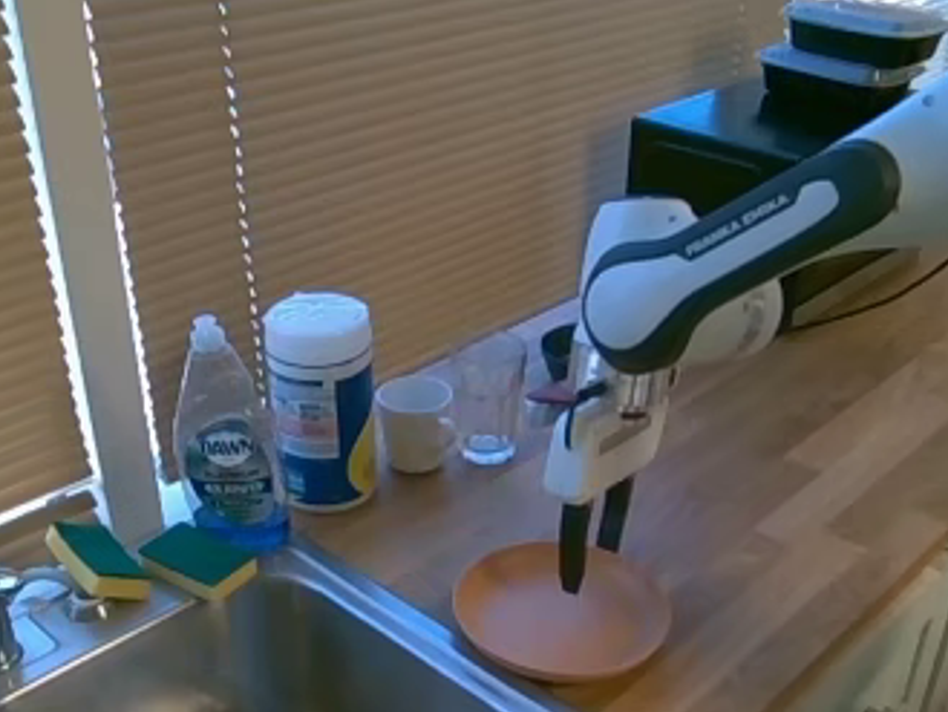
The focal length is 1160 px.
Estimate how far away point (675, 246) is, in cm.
84.0
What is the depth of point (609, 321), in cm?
87.2
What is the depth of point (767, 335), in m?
0.939
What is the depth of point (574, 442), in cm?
96.6
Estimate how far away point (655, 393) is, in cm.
101.1
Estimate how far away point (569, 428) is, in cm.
96.0
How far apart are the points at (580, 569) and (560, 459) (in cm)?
12.1
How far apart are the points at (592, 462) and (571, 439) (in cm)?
3.0
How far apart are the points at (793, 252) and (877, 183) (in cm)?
6.8
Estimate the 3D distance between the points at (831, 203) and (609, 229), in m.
0.238
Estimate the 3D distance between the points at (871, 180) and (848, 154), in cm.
2.4
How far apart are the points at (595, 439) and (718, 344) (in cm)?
13.4
